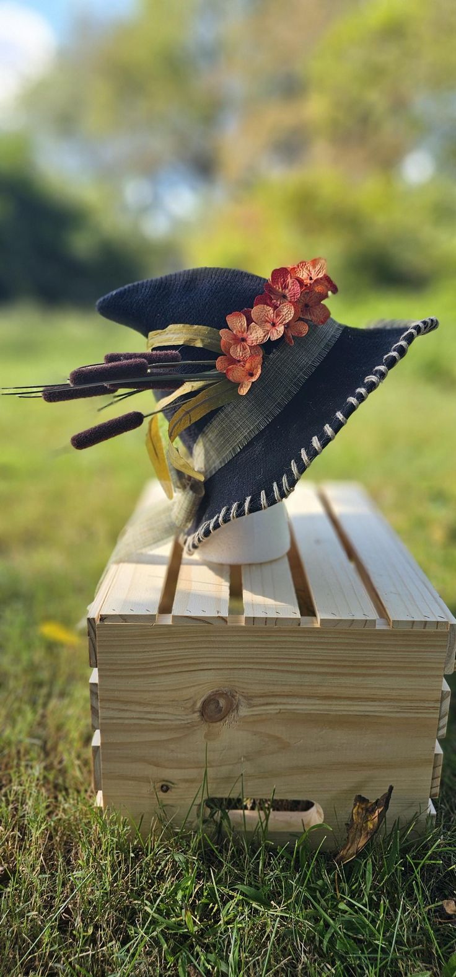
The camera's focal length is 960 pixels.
> How far is the pink flower cluster from where the picture was taken?
0.908 m
> Distance of the dried brown leaf on grass at (x=363, y=824) from the lens?
0.917 m
> The spot at (x=67, y=676) vs the spot at (x=33, y=749), which is nearer the lens?
the spot at (x=33, y=749)
> How far off is the navy blue knit hat at (x=278, y=398) from whoever took this picture?
0.919 m
